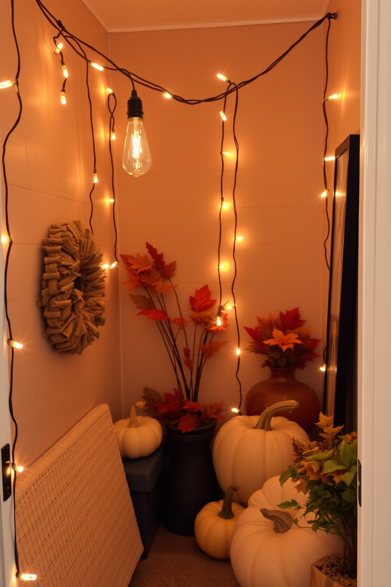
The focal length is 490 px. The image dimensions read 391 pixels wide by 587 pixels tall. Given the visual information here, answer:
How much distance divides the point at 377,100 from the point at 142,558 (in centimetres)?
216

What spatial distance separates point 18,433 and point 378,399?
3.87 ft

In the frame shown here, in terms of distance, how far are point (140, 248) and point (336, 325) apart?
1146 millimetres

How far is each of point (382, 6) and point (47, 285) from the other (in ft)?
4.31

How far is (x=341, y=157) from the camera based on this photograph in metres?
1.98

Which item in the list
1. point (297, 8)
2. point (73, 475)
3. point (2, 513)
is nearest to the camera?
point (2, 513)

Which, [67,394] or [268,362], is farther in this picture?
[268,362]

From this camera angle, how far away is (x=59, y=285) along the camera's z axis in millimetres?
1740

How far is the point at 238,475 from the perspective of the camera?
86.4 inches

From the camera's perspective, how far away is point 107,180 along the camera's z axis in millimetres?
2535

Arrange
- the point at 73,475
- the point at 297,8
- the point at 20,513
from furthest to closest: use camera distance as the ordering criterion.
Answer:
the point at 297,8, the point at 73,475, the point at 20,513

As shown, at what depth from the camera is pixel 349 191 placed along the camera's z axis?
175 cm

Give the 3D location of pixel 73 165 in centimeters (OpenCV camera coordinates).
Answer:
(-51, -54, 208)

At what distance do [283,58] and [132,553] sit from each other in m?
2.42

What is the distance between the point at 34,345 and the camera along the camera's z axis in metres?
1.71

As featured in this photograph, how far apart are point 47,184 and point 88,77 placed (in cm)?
74

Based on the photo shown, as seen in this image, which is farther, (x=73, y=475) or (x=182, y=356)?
(x=182, y=356)

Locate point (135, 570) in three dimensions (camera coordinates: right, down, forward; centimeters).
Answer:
(-26, 122, 218)

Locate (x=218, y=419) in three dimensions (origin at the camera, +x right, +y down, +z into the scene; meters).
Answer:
(0.11, 0.62, 2.44)

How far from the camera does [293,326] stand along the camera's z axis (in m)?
2.47

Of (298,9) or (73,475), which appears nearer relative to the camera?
(73,475)

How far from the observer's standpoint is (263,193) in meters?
2.56

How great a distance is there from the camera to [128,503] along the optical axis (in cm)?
214
